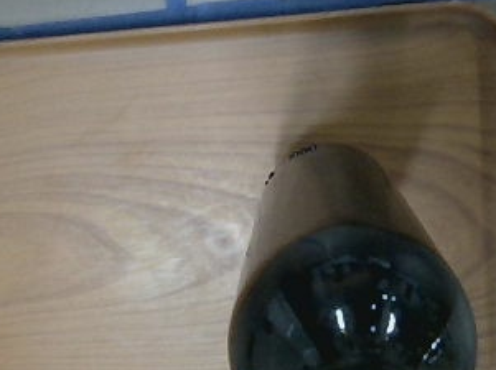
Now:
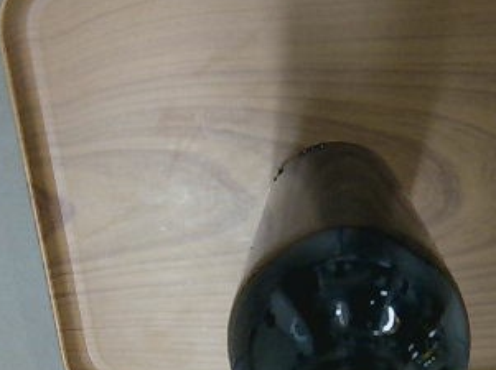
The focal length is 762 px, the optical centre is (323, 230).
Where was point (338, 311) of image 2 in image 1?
moved
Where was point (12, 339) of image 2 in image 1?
out of view
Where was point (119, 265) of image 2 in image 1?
[13, 315]
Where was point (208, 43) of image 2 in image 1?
[82, 119]
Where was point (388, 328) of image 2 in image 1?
moved
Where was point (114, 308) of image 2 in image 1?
[11, 354]
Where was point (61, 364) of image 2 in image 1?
out of view
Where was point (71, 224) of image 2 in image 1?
out of view
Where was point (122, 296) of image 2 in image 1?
[18, 343]
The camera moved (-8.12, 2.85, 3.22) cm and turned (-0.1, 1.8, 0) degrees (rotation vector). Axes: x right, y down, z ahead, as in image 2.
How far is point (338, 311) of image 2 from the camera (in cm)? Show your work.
Match in image 1: it moved, so can't triangulate
Estimated depth ≈ 20.2 cm
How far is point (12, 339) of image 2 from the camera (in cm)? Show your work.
Match in image 1: out of view, so can't triangulate
Estimated depth ≈ 39.1 cm
